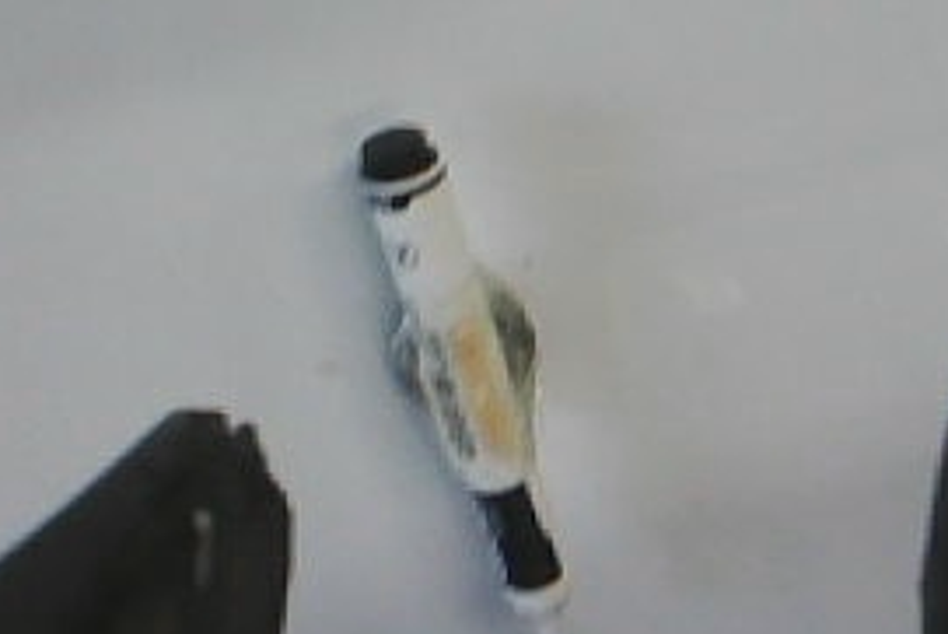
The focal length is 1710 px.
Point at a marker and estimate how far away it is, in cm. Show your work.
Position in the image: (467, 345)
Endpoints: (431, 421), (532, 373)
Size in the image = √((532 − 431)² + (421 − 373)²) = 112 px
Physical size ≈ 2.2 cm
Depth = focal length × physical size / size in the image = 1710 × 2.2 / 112 = 33.6 cm
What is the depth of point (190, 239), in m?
0.338
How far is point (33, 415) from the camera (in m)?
0.349
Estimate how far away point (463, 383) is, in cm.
33.4
